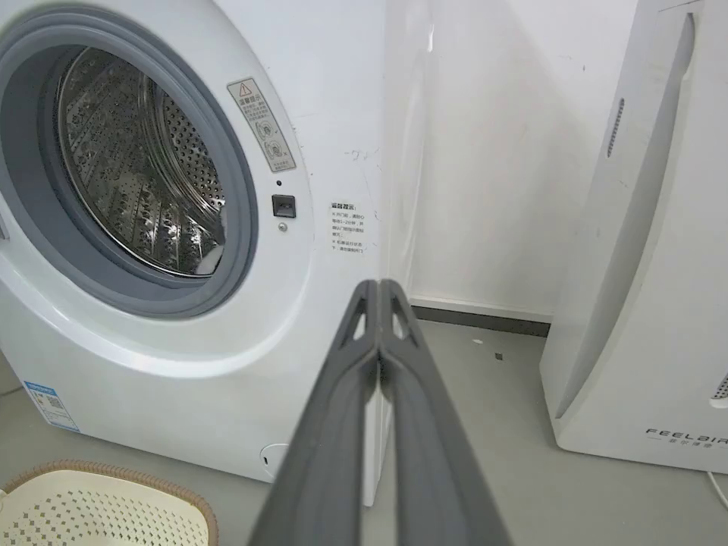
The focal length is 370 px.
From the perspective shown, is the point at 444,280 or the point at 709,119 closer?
the point at 709,119

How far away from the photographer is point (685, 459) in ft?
1.931

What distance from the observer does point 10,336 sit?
1.851 ft

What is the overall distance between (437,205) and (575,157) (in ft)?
0.951

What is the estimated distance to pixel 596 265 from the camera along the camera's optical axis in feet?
1.790

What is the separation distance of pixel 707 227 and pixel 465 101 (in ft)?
1.540

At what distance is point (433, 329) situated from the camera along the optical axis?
0.970m

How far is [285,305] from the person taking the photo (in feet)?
1.393

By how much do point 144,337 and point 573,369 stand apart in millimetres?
657

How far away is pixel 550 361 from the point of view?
0.719 m

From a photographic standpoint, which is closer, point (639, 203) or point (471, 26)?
point (639, 203)

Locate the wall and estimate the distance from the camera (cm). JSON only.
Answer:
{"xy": [496, 190], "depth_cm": 79.1}

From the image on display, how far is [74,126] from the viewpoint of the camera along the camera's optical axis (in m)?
0.516

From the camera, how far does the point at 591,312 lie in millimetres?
549

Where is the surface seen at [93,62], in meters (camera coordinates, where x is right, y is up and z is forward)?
(-0.343, 0.267, 0.465)

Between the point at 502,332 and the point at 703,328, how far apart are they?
0.508 meters

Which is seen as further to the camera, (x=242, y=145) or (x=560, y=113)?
(x=560, y=113)

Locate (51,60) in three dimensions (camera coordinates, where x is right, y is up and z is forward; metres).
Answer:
(-0.346, 0.235, 0.401)
